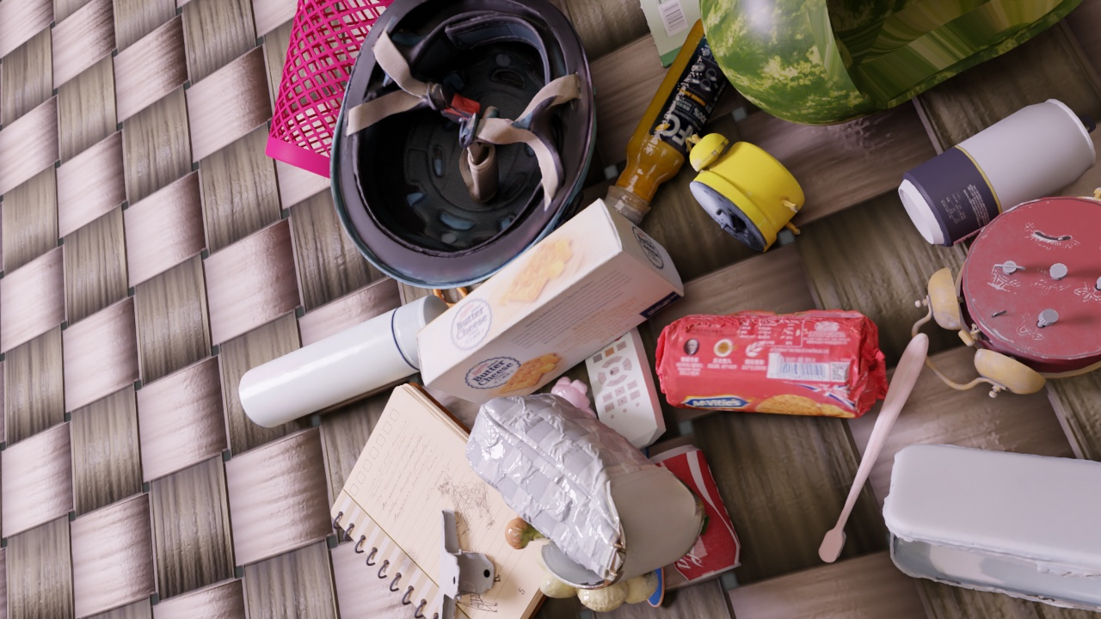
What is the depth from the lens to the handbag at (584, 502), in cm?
59.0
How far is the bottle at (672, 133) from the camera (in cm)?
69.7
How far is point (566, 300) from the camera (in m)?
0.632
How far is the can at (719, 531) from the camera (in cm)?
61.7
